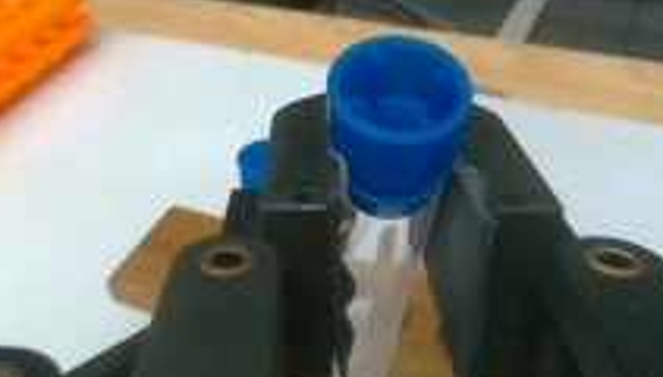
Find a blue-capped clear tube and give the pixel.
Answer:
(391, 196)

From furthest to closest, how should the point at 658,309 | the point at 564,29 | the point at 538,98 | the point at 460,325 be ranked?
the point at 564,29 → the point at 538,98 → the point at 460,325 → the point at 658,309

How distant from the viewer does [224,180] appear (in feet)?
1.179

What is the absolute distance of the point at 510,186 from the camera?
0.079 meters

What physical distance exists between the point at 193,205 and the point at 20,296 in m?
0.089

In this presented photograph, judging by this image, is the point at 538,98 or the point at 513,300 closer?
the point at 513,300

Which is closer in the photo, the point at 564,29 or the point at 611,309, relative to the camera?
the point at 611,309

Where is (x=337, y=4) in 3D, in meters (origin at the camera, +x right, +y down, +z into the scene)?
(0.017, -0.507, 1.843)

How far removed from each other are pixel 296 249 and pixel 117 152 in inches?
13.06

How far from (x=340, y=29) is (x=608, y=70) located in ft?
0.625

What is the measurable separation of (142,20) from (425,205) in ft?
1.670

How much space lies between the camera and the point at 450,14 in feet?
5.744

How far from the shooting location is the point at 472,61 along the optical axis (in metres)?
0.462

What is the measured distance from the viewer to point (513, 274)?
78 mm

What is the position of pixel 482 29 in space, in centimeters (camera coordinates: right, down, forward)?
(37.4, -39.5, 167.4)

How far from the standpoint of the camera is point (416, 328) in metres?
0.179

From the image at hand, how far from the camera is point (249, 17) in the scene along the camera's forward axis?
1.771 feet

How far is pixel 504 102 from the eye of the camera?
0.391 metres
